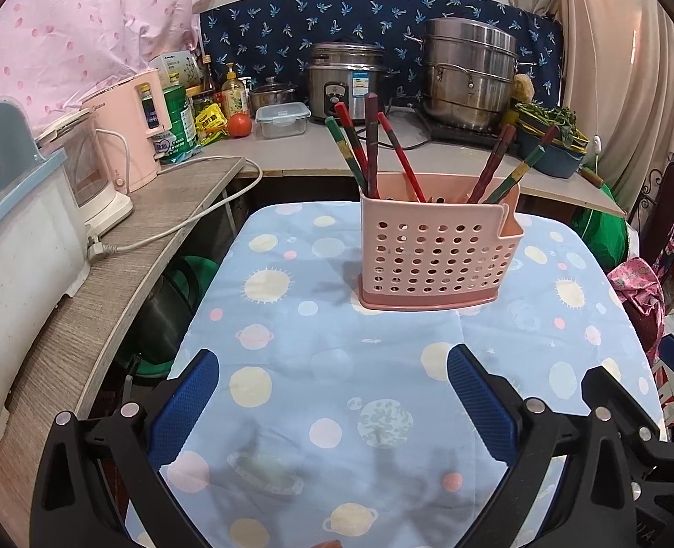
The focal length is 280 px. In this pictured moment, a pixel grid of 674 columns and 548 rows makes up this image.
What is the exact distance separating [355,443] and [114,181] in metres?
0.627

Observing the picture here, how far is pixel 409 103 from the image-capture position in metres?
0.944

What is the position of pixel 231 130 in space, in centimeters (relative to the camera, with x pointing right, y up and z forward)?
(-30.7, 41.7, 70.1)

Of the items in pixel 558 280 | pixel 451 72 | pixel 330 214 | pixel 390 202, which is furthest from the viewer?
pixel 451 72

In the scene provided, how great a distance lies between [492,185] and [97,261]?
541 millimetres

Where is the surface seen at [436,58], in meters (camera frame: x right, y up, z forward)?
(0.266, 0.562, 0.539)

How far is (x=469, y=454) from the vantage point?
200 millimetres

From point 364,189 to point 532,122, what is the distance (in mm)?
658

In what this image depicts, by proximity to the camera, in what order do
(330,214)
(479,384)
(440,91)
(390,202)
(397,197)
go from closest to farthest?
(479,384), (390,202), (397,197), (330,214), (440,91)

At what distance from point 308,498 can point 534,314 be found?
336 mm

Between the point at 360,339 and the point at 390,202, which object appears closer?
the point at 390,202

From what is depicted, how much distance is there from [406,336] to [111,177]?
0.617 meters

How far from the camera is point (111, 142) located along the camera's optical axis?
373mm

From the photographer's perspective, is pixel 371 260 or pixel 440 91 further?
pixel 440 91

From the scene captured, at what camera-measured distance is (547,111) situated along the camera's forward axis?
1.635ft

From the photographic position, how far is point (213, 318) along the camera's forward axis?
1.067 feet

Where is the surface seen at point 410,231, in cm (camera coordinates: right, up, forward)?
(6.8, 3.9, 25.1)

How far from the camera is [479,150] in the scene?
64.7 centimetres

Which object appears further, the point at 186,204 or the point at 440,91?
the point at 440,91

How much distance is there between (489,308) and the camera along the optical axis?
12.47 inches

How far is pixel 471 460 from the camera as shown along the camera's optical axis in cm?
19.5

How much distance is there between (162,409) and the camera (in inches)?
2.57

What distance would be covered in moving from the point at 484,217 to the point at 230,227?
553 mm
